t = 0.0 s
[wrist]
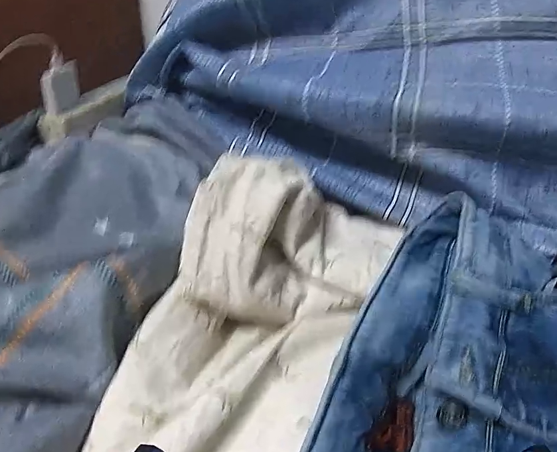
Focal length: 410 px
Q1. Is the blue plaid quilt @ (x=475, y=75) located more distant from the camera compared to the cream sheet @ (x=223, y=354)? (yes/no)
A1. Yes.

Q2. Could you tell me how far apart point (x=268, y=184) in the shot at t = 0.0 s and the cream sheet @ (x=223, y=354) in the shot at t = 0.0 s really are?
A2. 120 mm.

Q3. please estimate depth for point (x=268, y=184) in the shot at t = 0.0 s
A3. 286 mm.

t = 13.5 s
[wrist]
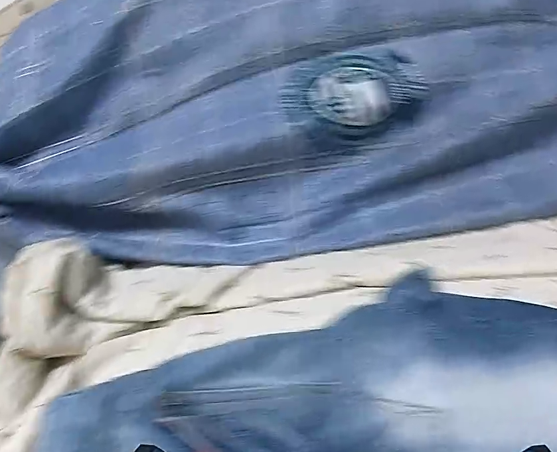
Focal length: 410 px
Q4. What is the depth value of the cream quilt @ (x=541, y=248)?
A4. 340 mm.

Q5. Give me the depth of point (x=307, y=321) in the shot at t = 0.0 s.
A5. 264 mm.

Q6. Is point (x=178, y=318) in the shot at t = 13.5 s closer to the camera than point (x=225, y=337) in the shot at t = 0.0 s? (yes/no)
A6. No.

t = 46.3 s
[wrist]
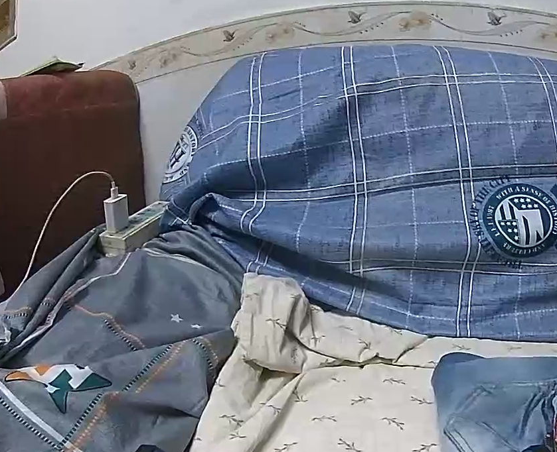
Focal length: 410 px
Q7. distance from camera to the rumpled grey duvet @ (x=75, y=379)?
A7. 341 mm.

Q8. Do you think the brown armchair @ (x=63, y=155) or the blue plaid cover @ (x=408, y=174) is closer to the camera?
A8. The blue plaid cover.

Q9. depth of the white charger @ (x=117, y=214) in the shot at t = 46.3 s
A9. 619 mm.

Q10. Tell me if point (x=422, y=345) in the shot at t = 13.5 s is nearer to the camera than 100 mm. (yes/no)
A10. No.

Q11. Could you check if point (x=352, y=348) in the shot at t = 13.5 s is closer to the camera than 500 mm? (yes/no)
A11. Yes.

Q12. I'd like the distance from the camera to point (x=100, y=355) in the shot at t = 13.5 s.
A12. 322 mm.

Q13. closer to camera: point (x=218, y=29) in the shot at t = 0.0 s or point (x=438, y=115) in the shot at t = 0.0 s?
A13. Point (x=438, y=115) in the shot at t = 0.0 s.

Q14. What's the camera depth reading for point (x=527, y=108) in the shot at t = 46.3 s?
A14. 525 mm.

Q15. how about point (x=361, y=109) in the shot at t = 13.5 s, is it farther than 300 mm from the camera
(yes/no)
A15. Yes.

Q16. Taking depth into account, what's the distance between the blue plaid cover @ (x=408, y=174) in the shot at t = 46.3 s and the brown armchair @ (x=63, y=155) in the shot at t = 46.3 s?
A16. 705 mm.

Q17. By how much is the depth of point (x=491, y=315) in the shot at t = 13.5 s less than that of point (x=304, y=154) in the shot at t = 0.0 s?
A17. 141 mm.

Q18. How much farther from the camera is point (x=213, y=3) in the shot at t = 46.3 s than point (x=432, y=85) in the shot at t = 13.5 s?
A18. 492 mm.

